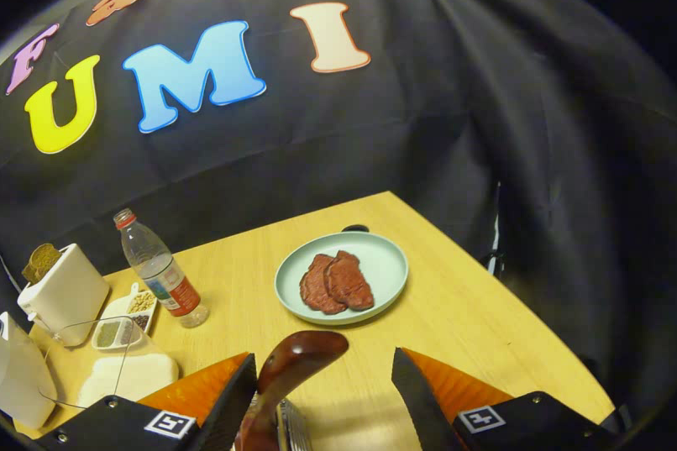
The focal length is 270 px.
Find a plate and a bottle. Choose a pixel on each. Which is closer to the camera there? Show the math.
Plate: pixel (384, 264), depth ≈ 40.6 cm
Bottle: pixel (149, 257), depth ≈ 32.2 cm
Comparison: 32.2 < 40.6
Answer: bottle
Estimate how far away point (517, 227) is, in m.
0.600
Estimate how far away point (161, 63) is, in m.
0.469
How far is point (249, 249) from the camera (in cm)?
57.0
